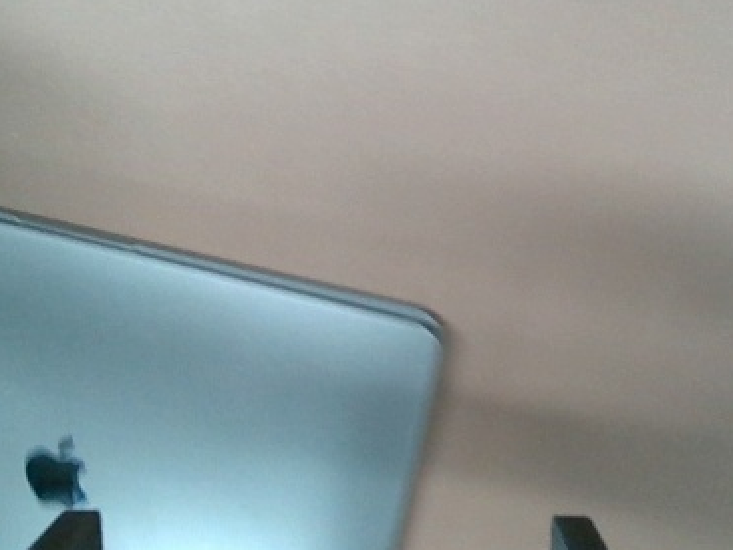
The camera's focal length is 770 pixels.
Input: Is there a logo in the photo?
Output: Yes, there is.
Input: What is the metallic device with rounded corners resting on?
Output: It is resting on a plain beige surface.
Input: Depth check: which is nearer the camera, the spot at pixel column 106, row 177 or the spot at pixel column 658, row 86?
Output: The spot at pixel column 658, row 86.
Input: So how far is the spot at pixel column 378, row 90 from the point at pixel column 104, row 410?
Output: 179 mm.
Input: Give me the depth of the spot at pixel column 378, row 90.
Output: 283 mm.
Input: Where along the depth axis is the point at pixel column 104, row 410, counting from the camera?
Output: 333 mm.
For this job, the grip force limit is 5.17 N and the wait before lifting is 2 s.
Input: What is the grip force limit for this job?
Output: 5.17 N
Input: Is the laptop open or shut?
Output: It looks shut.
